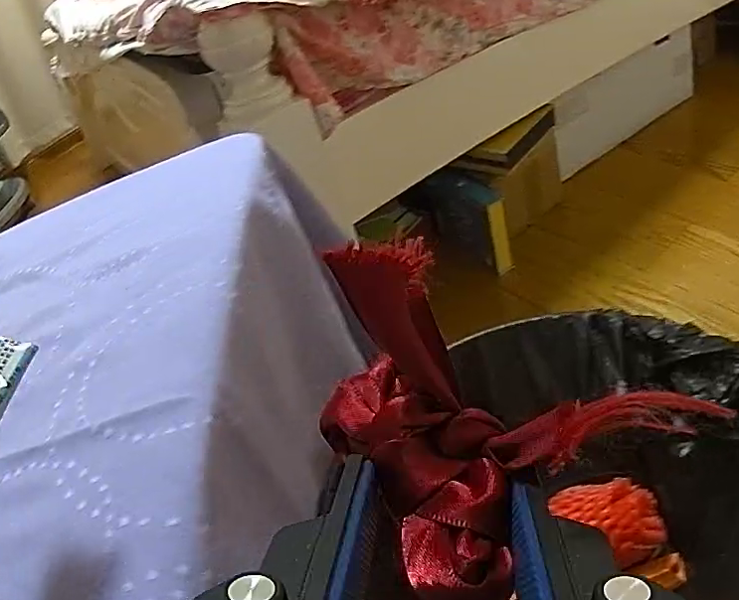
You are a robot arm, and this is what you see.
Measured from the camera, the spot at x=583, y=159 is 130.5 centimeters away.
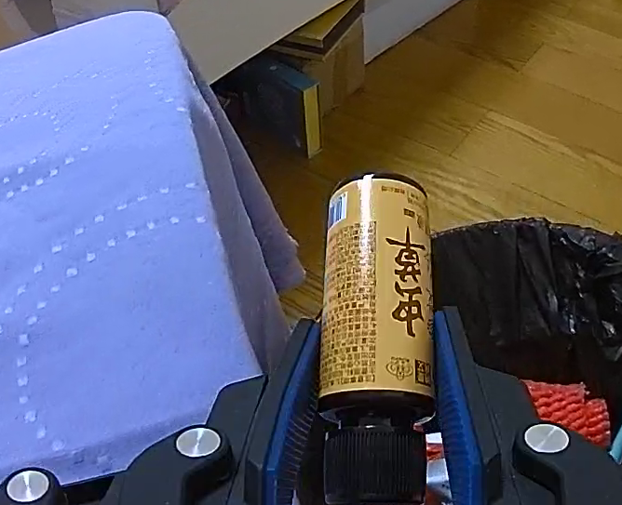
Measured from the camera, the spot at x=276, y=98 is 104.5 centimeters away.
